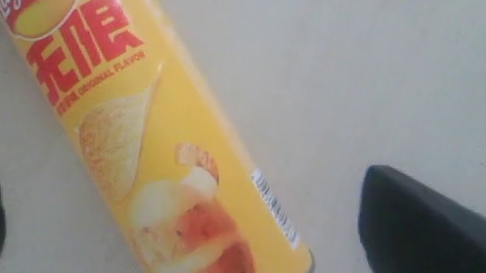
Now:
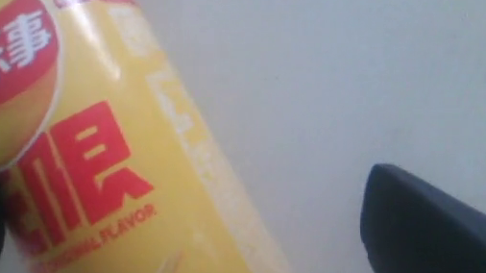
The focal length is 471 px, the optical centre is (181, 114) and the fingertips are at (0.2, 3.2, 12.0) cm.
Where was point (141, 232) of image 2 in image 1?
[137, 65]
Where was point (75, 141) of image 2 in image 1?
[95, 14]
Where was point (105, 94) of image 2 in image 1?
out of view
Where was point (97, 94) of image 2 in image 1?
out of view
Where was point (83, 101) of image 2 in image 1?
out of view
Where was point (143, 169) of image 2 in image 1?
[137, 32]
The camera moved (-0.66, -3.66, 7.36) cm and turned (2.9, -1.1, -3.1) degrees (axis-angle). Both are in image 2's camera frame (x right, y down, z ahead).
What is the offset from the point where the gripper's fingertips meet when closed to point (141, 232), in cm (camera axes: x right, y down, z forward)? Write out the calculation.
Match in image 1: (137, 65)
Lens distortion: small
With the camera's turn undone = (137, 65) rotated by (-2.9, 1.1, 3.1) degrees = (148, 87)
Parallax in y = 87 − 232 = -145 px
Pixels from centre = 87 − 114 = -27 px
Depth = (focal length × move down − pixels from centre × move ahead) / parallax = (471 × (-3.66) − (-27) × 7.36) / (-145) = (-1723.86 − (-198.72)) / (-145) = -1525.14 / (-145) = 10.5 cm
Right of the camera = (x − centre x) × depth / focal length = (141 − 181) × 10.5 / 471 = -0.9 cm
Down from the camera = (y − centre y) × depth / focal length = (232 − 114) × 10.5 / 471 = 2.6 cm
From the fingertips = (right, down, depth) − fingertips = (-0.9, 2.6, 10.5) − (0.2, 3.2, 12.0) = (-1.1, -0.6, -1.5) cm
Between the fingers? maybe
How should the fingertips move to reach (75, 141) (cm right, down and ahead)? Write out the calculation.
Match in image 1: (95, 14)
Lens distortion: small
With the camera's turn undone = (95, 14) rotated by (-2.9, 1.1, 3.1) degrees = (110, 35)
Parallax in y = 35 − 141 = -106 px
Pixels from centre = 35 − 114 = -79 px
Depth = (focal length × move down − pixels from centre × move ahead) / parallax = (471 × (-3.66) − (-79) × 7.36) / (-106) = (-1723.86 − (-581.44)) / (-106) = -1142.42 / (-106) = 10.8 cm
Right of the camera = (x − centre x) × depth / focal length = (75 − 181) × 10.8 / 471 = -2.4 cm
Down from the camera = (y − centre y) × depth / focal length = (141 − 114) × 10.8 / 471 = 0.6 cm
From the fingertips = (right, down, depth) − fingertips = (-2.4, 0.6, 10.8) − (0.2, 3.2, 12.0) = (-2.6, -2.6, -1.2) cm
Between the fingers? no
